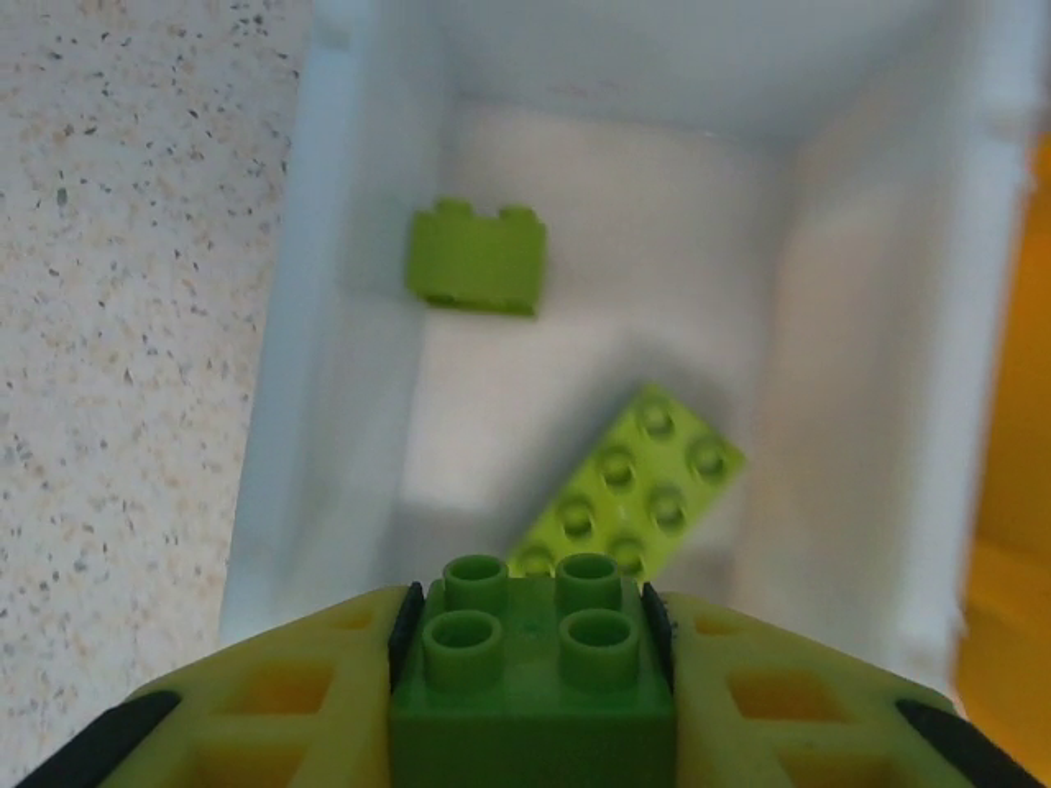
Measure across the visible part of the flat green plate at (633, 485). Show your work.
True span: about 3.2 cm
Opposite edges: (574, 469), (676, 550)
Span in pixels = sqrt((676 - 574)^2 + (550 - 469)^2) = 130 px
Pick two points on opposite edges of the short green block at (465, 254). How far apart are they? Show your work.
True span: about 3.2 cm
Opposite edges: (408, 248), (545, 264)
Span in pixels = sqrt((545 - 408)^2 + (264 - 248)^2) = 138 px
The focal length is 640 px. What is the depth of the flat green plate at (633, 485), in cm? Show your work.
Distance from the camera = focal length * true span / span in pixels = 640 * 3.2 / 130 = 15.8 cm
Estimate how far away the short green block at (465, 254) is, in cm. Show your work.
Distance from the camera = focal length * true span / span in pixels = 640 * 3.2 / 138 = 14.8 cm
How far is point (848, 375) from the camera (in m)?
0.13
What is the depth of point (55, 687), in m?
0.19
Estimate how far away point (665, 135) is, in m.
0.18
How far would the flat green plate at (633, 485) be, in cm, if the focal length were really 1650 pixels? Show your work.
Distance from the camera = focal length * true span / span in pixels = 1650 * 3.2 / 130 = 40.6 cm
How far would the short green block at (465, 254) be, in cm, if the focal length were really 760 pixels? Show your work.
Distance from the camera = focal length * true span / span in pixels = 760 * 3.2 / 138 = 17.6 cm
